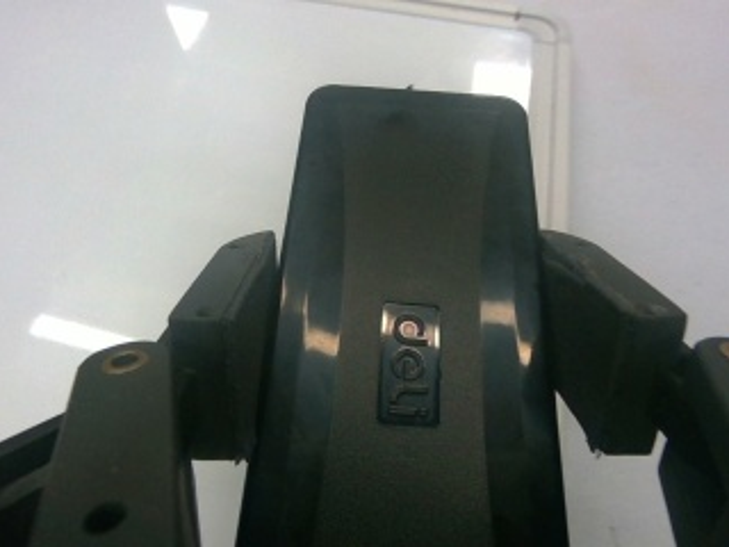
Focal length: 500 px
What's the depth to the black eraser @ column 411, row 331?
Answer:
8.2 centimeters
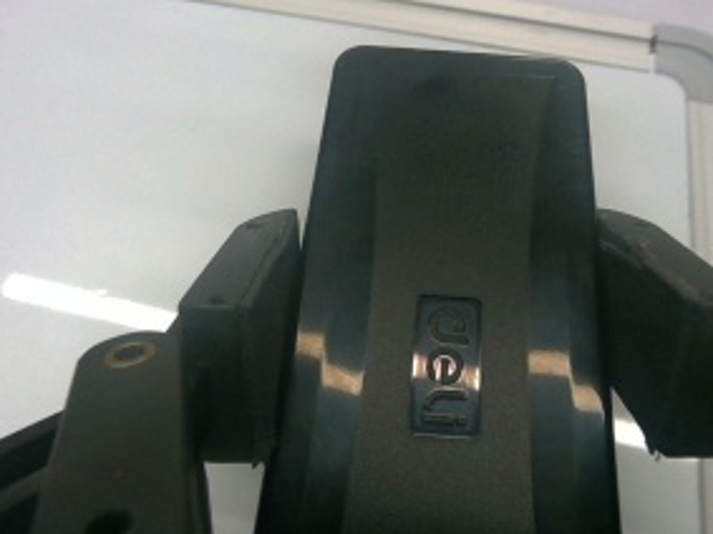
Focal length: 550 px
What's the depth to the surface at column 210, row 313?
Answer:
7.0 centimeters
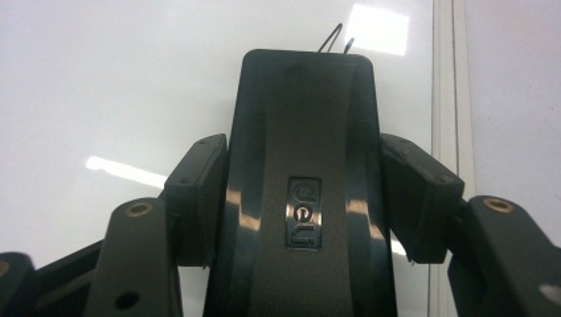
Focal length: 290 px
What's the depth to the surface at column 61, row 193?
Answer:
12.2 centimeters
